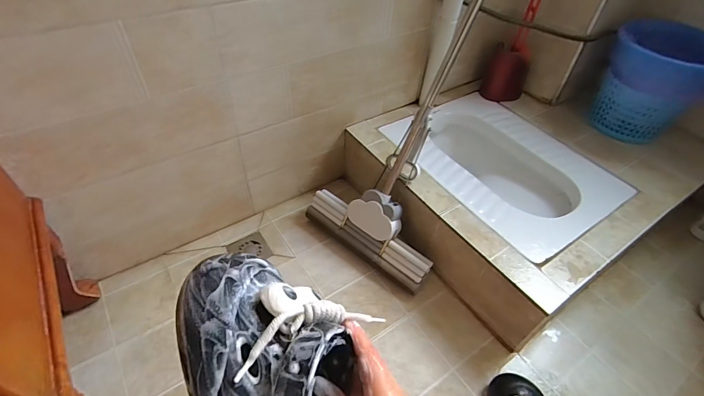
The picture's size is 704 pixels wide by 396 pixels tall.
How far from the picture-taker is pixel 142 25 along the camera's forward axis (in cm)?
63.2

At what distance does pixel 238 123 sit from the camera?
0.87 meters

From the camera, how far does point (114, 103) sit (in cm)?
68.8

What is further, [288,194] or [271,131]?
[288,194]

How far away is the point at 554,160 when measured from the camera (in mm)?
1046

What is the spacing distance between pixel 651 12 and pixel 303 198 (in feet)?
4.34

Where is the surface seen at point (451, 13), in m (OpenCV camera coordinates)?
(0.272, -0.504, 1.004)

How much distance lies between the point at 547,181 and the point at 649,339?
446 millimetres

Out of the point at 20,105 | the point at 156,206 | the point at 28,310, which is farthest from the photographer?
the point at 156,206

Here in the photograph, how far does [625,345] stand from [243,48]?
1087mm

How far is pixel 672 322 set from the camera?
0.87m

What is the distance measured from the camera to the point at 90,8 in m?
0.58

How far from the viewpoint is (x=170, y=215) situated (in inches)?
36.87

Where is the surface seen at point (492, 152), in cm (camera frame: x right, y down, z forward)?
(44.9, -14.6, 117.4)

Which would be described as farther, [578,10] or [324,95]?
[578,10]

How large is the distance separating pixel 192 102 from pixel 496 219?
2.411 ft

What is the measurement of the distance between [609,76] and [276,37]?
1.00 m

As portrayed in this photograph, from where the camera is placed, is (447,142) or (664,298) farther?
(447,142)

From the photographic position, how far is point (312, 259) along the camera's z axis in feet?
3.21

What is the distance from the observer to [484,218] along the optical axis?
2.885ft

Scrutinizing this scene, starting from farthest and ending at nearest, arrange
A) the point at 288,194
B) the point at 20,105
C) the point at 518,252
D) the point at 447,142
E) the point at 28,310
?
1. the point at 447,142
2. the point at 288,194
3. the point at 518,252
4. the point at 20,105
5. the point at 28,310

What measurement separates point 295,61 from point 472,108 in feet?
2.06

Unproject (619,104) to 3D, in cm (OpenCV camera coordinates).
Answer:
(80.1, -28.0, 109.6)
